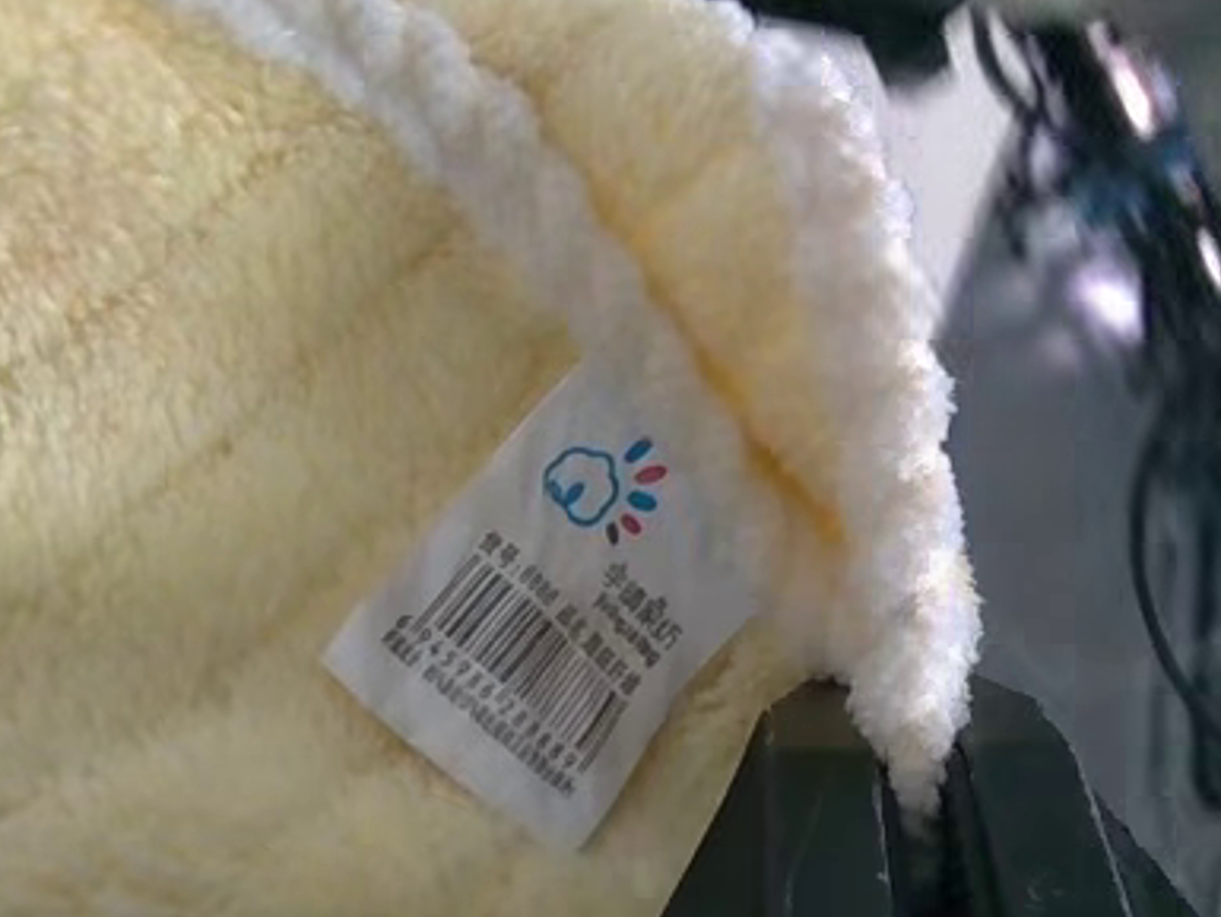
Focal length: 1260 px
* **the small care label seen at [534, 642] est. width:** 3.1 centimetres
* **Euclidean distance the yellow towel seen at [188, 220] to the small care label seen at [534, 642]:** 4.3 centimetres
* **the small care label seen at [534, 642] distance from lens:** 10.3 centimetres
